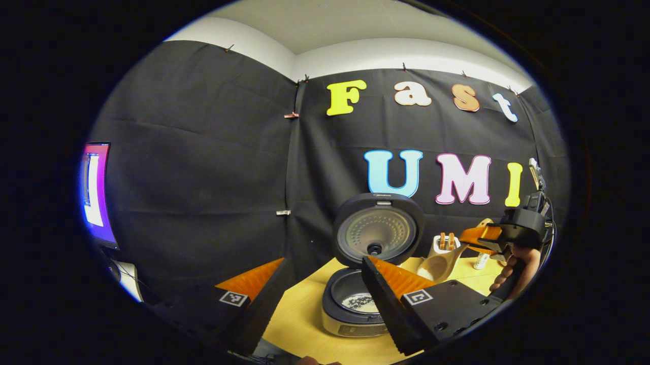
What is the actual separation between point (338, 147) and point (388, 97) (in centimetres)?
51.6

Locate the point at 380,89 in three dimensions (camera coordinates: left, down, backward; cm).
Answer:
(-36.7, -72.6, -86.1)

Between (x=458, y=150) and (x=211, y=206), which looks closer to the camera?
(x=211, y=206)

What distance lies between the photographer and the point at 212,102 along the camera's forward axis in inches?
21.40

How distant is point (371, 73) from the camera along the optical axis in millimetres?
877

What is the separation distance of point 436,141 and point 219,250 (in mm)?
1327

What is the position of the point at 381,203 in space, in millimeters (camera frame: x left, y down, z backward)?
(-126, 47, -349)

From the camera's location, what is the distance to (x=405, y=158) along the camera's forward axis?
0.81 m

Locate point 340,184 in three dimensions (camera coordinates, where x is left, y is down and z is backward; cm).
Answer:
(-9.6, -0.6, -97.5)

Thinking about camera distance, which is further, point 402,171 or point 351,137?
point 351,137

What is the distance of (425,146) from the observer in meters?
0.77

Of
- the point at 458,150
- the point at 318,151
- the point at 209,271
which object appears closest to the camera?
the point at 209,271

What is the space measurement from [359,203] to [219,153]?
2.219 ft

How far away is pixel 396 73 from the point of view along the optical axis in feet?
2.62

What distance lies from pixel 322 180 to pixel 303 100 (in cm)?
72.9

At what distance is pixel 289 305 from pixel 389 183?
2.690 feet

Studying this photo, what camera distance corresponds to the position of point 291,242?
1.05 meters

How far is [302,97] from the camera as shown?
3.591 feet

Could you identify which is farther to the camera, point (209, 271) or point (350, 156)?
point (350, 156)

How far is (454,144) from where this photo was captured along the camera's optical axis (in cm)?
68.2

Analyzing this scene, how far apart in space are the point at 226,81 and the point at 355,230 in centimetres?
99.1

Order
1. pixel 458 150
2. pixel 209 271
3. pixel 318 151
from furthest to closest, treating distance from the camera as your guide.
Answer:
1. pixel 318 151
2. pixel 458 150
3. pixel 209 271

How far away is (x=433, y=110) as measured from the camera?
2.376 ft
